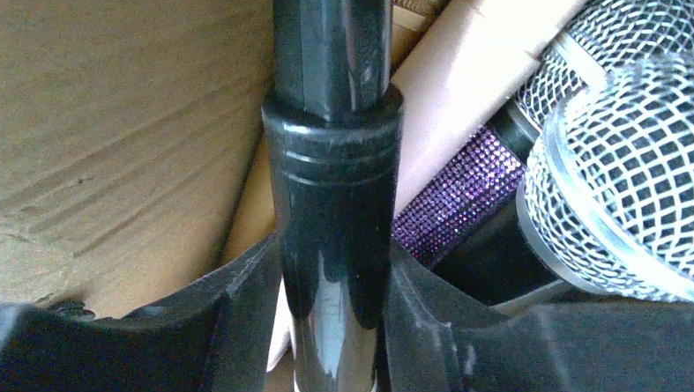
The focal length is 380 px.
How far is the purple glitter microphone at 458,198 from where the picture was taken in cm?
14.2 cm.
depth check: pixel 47,34 vs pixel 678,33, which is farther
Pixel 678,33.
Depth estimate for pixel 88,213, please. (in cm)
10.1 cm.
Estimate depth: the black microphone at 333,185. (in cm)
8.4 cm.
How far into the scene is pixel 115,16, counting from the camera in cm?
7.5 cm.
how far away is pixel 370,44 from the camera in this shot
(in cm)
7.3 cm.
which of pixel 458,250 and pixel 63,11 does the camera see from farther away
Pixel 458,250.
